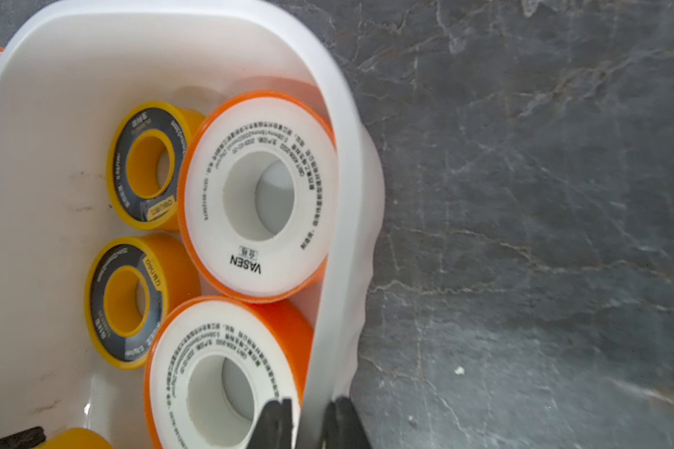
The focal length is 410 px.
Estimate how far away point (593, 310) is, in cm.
12.4
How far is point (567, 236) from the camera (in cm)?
12.8
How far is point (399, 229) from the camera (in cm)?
15.2
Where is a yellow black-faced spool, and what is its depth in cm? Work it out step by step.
Position in the image: (155, 132)
Endpoints: (134, 227), (163, 103)
Size in pixels = √((163 − 134)² + (227 − 103)²) = 127 px
Actual size ≈ 5.3 cm
Distance = focal length × actual size ÷ size in pixels = 410 × 5.3 ÷ 127 = 17.1 cm
